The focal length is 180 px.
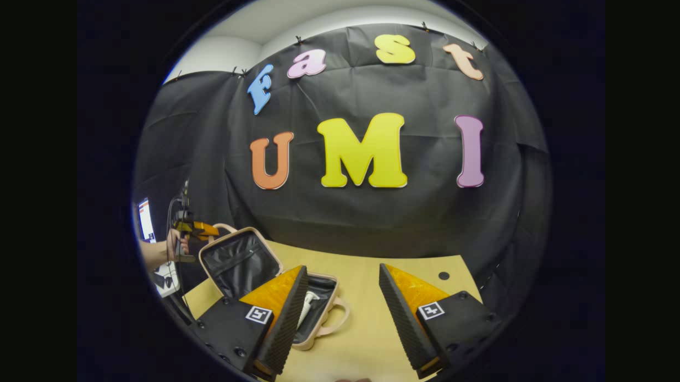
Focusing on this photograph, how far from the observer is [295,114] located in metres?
0.798

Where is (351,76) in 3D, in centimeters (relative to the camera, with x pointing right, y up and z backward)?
(5.5, 61.6, -68.6)

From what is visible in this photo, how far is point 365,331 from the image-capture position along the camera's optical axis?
365mm

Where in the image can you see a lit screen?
(146, 219)

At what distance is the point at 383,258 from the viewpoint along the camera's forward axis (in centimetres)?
77.9

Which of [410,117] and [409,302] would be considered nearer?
[409,302]

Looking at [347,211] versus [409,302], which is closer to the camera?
[409,302]

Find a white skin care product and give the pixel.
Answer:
(306,302)

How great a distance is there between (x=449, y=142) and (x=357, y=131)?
15.15 inches

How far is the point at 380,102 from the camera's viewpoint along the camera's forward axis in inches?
26.40

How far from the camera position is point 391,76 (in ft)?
2.068

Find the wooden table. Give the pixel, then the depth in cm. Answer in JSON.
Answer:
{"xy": [368, 335], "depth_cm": 34.6}

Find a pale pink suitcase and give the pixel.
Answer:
(319, 319)

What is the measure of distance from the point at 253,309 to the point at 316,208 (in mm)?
783

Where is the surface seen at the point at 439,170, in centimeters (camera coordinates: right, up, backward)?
(39.2, 10.2, -63.6)

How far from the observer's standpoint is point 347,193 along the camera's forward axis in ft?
2.579

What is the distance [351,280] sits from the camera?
0.635 metres

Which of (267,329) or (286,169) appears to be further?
(286,169)

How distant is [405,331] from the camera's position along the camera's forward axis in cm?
6.3

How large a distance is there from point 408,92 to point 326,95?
365 mm

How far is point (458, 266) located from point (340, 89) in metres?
1.048
